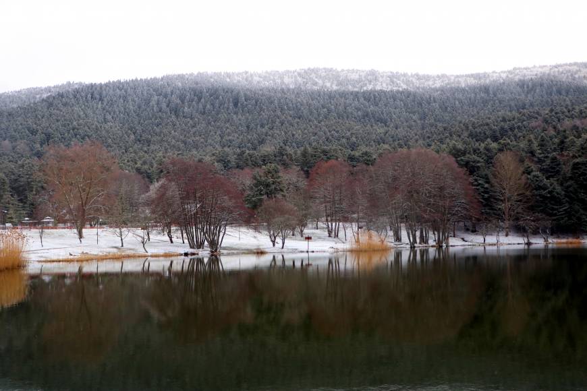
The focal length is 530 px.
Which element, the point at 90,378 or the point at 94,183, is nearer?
the point at 90,378

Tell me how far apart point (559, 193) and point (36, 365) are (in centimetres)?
7358

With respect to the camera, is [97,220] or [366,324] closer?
[366,324]

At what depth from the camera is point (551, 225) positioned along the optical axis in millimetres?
74875

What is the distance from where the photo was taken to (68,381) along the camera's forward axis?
12055 millimetres

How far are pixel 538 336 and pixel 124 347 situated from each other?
12.1m

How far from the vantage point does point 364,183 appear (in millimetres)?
76250

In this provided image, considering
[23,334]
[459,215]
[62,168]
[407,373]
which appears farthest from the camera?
[459,215]

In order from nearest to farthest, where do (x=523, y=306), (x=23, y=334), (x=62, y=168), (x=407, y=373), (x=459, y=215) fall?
(x=407, y=373) < (x=23, y=334) < (x=523, y=306) < (x=62, y=168) < (x=459, y=215)

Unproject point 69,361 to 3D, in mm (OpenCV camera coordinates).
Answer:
(-5768, 4272, 13789)

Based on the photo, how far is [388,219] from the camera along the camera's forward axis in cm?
7050

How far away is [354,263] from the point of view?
42625 mm

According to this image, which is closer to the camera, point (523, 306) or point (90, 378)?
point (90, 378)

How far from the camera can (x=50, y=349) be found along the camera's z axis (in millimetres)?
14898

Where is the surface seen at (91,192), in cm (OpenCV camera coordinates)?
(-2176, -33, 5756)

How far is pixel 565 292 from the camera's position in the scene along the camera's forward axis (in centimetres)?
2470

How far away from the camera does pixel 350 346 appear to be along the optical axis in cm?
1489

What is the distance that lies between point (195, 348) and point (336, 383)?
4.96 meters

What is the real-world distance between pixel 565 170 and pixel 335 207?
3321cm

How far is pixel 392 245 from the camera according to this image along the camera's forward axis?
66.7 metres

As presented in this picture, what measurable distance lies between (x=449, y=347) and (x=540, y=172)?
71.5 metres

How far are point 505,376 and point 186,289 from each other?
729 inches

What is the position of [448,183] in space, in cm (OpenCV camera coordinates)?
(1962, -150, 6775)
